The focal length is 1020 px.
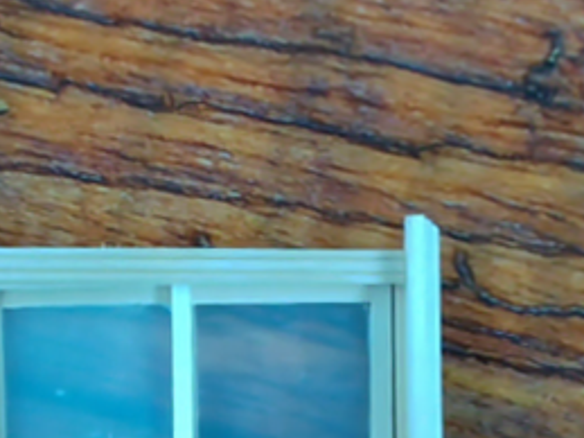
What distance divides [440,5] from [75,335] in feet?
0.44

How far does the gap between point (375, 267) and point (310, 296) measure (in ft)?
0.06

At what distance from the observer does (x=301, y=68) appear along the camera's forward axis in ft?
0.93

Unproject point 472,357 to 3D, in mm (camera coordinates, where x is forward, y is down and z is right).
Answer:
(288, 39, 50)

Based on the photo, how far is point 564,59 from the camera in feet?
0.95

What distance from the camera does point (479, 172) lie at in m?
0.29

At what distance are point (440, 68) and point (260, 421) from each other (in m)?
0.11

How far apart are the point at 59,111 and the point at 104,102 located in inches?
0.50

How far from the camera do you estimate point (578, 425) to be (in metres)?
0.29

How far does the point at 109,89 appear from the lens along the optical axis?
0.28 metres

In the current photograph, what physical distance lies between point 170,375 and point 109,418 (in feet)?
0.07

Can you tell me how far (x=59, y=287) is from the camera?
264 millimetres

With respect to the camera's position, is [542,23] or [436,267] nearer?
[436,267]

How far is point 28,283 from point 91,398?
0.04 m

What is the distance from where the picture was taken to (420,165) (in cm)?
28.7

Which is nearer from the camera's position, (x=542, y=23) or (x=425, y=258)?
(x=425, y=258)

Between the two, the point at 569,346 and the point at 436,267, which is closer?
the point at 436,267

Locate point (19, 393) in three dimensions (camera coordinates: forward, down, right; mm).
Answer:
(271, 48, -75)

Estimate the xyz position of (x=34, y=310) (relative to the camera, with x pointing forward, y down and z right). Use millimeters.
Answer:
(271, 25, -70)

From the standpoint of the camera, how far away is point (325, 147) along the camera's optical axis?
0.933 feet

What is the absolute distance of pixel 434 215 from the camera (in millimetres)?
287
